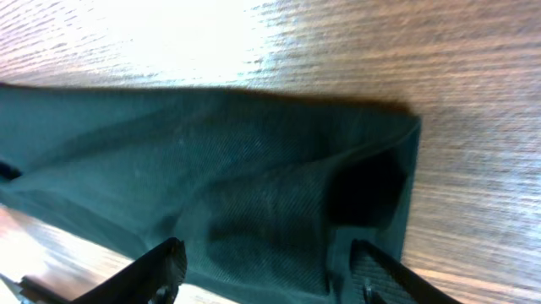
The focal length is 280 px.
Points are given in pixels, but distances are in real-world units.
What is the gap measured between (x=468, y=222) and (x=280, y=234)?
70mm

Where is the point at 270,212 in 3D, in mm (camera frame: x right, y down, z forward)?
(1, 23, 103)

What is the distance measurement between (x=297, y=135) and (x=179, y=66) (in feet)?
0.22

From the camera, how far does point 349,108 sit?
0.10 m

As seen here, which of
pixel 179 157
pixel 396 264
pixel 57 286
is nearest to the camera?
pixel 396 264

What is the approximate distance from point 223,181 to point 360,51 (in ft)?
0.26

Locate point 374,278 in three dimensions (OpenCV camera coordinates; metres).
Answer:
(0.030, 0.036, 0.078)

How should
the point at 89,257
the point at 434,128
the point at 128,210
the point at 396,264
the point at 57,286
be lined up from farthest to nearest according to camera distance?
the point at 57,286
the point at 89,257
the point at 128,210
the point at 434,128
the point at 396,264

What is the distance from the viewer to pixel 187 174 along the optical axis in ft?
0.46

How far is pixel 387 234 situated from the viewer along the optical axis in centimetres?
10.9

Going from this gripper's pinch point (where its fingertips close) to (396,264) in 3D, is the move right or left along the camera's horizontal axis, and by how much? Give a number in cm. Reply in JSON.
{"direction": "right", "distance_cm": 3.4}

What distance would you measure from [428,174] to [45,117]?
9.61 inches

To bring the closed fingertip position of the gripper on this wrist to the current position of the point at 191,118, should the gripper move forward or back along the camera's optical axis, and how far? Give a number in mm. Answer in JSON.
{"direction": "forward", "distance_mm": 36}

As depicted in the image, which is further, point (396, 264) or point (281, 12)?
point (281, 12)

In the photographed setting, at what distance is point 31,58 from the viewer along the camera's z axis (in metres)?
0.18

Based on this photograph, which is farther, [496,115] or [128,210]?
[128,210]

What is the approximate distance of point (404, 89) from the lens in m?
0.09

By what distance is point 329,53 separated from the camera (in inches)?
3.80

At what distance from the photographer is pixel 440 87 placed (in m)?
0.09

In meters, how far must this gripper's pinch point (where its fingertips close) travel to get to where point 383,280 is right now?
0.04

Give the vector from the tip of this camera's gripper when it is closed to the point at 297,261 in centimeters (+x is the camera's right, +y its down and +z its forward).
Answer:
(1.1, 0.6, 0.6)

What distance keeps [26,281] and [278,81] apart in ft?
2.28

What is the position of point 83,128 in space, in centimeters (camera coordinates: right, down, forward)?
(-12.2, -1.5, 18.0)

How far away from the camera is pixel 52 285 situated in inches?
18.19

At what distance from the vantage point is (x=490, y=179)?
0.298ft

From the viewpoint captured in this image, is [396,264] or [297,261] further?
[297,261]
